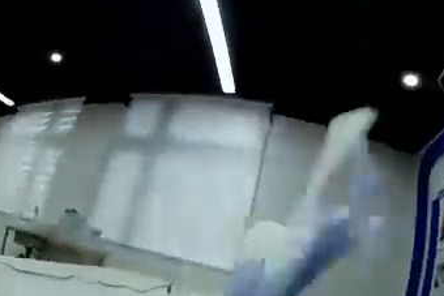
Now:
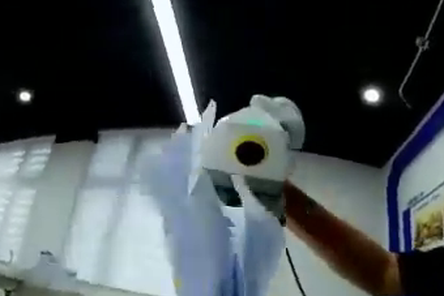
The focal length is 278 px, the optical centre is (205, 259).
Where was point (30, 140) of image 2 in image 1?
[60, 101]
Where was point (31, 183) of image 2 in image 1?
[59, 143]
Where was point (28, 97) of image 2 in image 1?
[59, 58]
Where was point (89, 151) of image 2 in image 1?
[120, 114]
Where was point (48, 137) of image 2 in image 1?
[78, 98]
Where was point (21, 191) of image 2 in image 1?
[48, 150]
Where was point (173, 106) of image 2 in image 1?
[210, 74]
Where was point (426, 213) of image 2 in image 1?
out of view
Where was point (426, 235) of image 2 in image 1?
out of view
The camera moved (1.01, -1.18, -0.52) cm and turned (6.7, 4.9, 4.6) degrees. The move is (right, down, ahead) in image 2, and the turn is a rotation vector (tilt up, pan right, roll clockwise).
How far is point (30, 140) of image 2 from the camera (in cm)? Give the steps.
Same point in image 1: (60, 101)
Lens distortion: too large to triangulate
Depth by eye ≈ 315.7 cm
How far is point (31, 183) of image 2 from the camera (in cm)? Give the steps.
Same point in image 1: (59, 143)
Lens distortion: too large to triangulate
Depth by eye ≈ 296.5 cm
